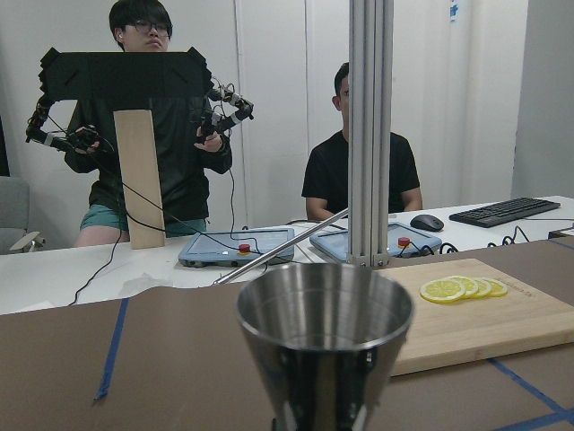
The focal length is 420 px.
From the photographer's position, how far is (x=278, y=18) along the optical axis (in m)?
2.431

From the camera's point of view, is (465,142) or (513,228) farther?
(465,142)

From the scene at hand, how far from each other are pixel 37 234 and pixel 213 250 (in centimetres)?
128.5

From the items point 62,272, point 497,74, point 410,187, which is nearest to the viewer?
point 62,272

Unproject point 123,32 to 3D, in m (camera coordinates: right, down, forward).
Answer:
(-0.551, -0.620, 1.396)

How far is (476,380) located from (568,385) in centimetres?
8.4

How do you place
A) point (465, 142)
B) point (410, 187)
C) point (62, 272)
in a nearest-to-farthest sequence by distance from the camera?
point (62, 272) < point (410, 187) < point (465, 142)

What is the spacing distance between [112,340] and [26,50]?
2.174m

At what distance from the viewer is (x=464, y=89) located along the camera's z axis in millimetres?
2567

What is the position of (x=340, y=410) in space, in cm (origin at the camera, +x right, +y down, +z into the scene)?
(2.6, 9.3, 20.1)

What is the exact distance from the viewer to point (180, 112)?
60.00 inches

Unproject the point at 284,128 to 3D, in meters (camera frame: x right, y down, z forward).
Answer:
(-0.017, -0.553, 2.592)

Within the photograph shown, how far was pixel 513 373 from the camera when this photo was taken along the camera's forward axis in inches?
16.62

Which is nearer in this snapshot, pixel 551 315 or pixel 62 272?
pixel 551 315

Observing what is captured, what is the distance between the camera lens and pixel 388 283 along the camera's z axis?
230mm

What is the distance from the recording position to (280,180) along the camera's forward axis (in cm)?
265.7

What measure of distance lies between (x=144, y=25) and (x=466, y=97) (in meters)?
1.963

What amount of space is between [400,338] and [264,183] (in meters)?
2.459

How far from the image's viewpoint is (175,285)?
0.950m

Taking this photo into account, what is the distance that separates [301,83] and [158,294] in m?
2.147

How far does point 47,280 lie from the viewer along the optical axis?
1005mm

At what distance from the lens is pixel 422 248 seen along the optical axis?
1.048 metres

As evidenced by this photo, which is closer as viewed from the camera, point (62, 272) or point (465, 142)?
point (62, 272)
